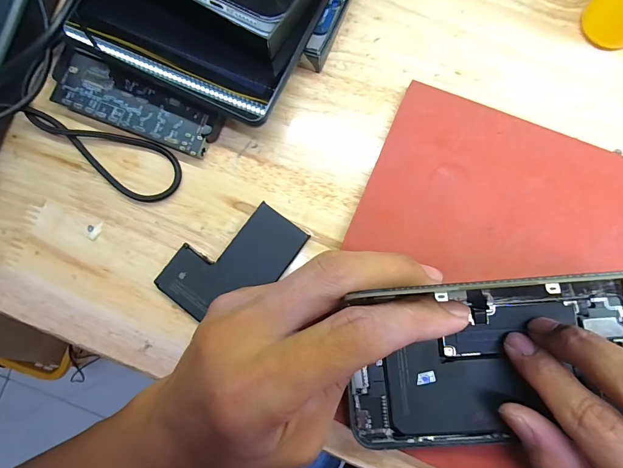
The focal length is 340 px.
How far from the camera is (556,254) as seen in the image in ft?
0.610

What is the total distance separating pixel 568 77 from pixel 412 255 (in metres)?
0.146

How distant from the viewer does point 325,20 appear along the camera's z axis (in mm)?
208

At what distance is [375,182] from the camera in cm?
19.5

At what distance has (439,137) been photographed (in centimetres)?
19.6

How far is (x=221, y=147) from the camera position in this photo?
0.210 meters

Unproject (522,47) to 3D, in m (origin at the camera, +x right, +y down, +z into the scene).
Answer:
(0.128, -0.113, 0.210)

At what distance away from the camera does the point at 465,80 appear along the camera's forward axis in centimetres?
20.8

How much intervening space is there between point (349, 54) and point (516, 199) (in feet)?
0.428

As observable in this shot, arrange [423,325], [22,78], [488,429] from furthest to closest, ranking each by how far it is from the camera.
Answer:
[22,78]
[488,429]
[423,325]

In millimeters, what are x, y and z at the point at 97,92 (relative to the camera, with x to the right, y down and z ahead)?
(-129, -85, 207)

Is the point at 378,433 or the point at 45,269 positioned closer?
the point at 378,433

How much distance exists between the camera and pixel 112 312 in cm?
20.2

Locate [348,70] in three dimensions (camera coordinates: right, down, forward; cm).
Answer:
(2.3, -10.0, 21.1)

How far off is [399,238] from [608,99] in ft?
0.502

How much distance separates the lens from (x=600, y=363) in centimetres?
13.6

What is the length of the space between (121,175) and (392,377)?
194 millimetres

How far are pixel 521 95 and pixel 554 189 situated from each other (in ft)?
0.199

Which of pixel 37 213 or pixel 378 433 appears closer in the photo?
pixel 378 433

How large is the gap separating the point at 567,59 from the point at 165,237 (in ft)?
0.868

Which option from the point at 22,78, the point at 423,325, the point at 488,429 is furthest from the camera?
the point at 22,78

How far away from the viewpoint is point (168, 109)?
0.205m

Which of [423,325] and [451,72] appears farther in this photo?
[451,72]
